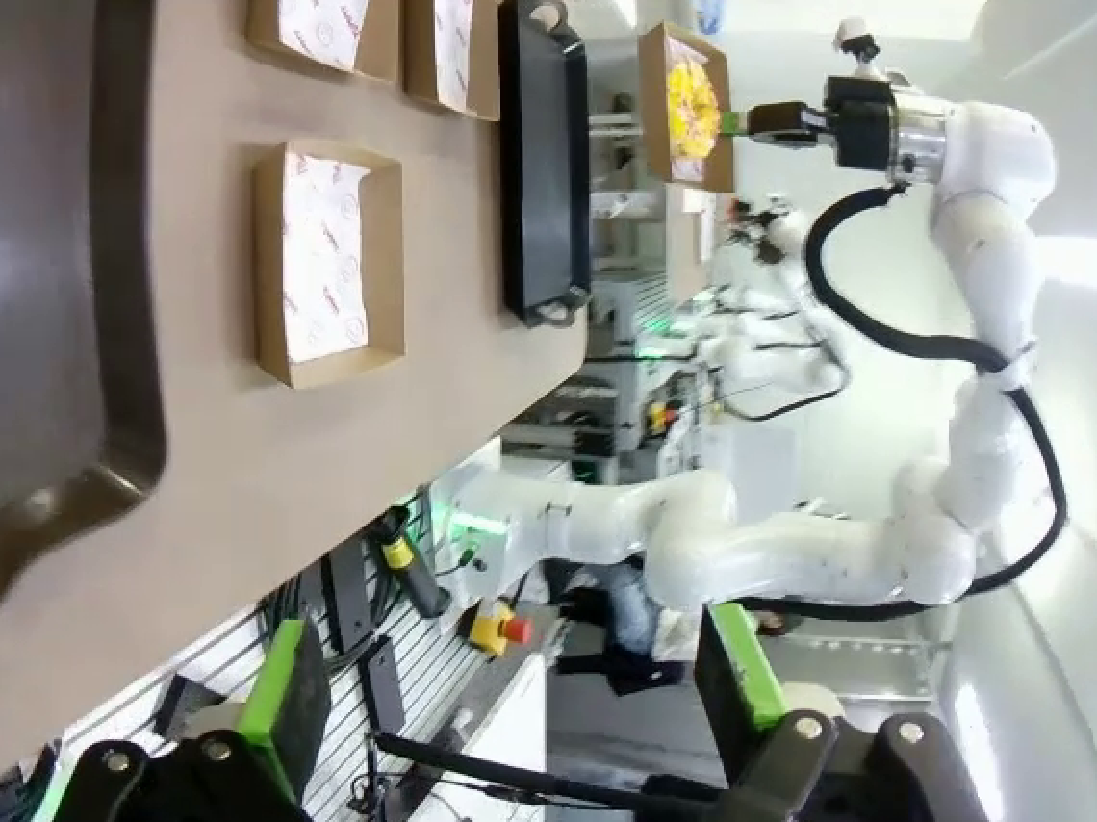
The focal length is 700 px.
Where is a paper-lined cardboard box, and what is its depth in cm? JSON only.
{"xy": [368, 307], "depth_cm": 49.3}
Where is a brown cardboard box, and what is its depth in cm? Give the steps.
Pixel: (382, 185)
Opposite edges: (326, 140), (331, 381)
Apparent span = √((331 − 326)² + (381 − 140)²) = 241 px
Real span ≈ 15.1 cm
Depth = focal length × real span ÷ apparent span = 700 × 15.1 ÷ 241 = 43.9 cm
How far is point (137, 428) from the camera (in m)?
0.29
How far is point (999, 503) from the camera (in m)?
0.62
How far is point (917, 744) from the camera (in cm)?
8.4
